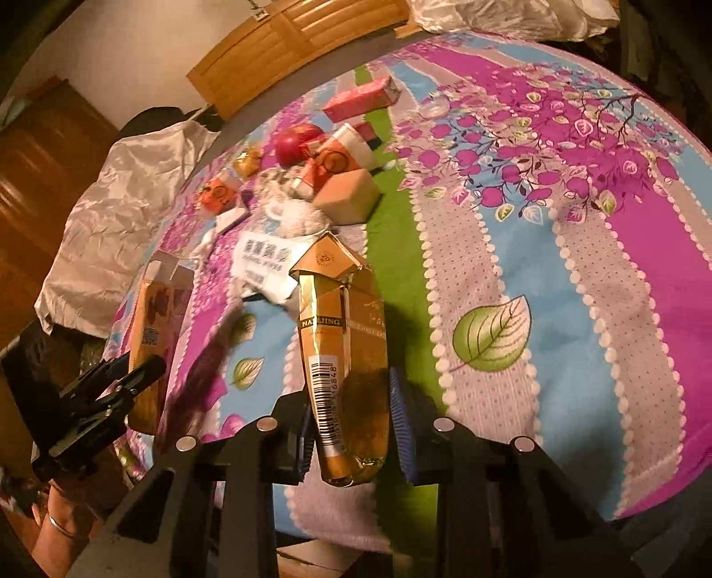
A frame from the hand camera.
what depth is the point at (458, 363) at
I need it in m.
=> 0.134 m, roughly.
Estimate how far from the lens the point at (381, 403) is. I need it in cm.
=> 10.9 cm.
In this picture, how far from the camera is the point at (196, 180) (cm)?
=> About 86.4 cm.
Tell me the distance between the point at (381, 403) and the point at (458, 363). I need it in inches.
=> About 2.0 in.
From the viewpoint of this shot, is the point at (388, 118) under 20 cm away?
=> Nope
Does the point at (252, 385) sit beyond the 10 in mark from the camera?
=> Nope
